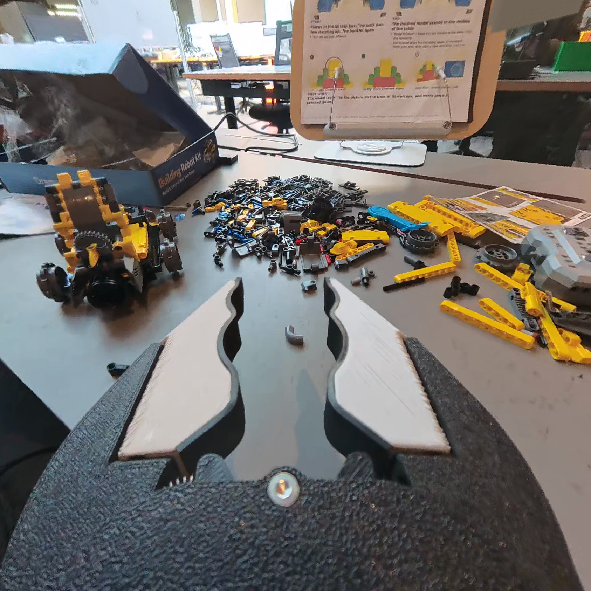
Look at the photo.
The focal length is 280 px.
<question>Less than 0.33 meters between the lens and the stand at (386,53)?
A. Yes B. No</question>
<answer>B. No</answer>
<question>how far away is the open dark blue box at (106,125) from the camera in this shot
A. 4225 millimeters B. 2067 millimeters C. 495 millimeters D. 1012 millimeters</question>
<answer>C. 495 millimeters</answer>
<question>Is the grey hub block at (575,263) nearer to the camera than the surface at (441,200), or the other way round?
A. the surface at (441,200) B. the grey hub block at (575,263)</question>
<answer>B. the grey hub block at (575,263)</answer>
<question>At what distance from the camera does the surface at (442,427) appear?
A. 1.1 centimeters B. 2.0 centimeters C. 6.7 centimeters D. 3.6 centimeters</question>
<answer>C. 6.7 centimeters</answer>
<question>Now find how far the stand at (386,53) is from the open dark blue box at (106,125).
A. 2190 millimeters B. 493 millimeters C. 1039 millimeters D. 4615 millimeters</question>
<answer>B. 493 millimeters</answer>
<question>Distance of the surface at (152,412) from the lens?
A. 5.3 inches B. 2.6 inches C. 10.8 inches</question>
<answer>B. 2.6 inches</answer>
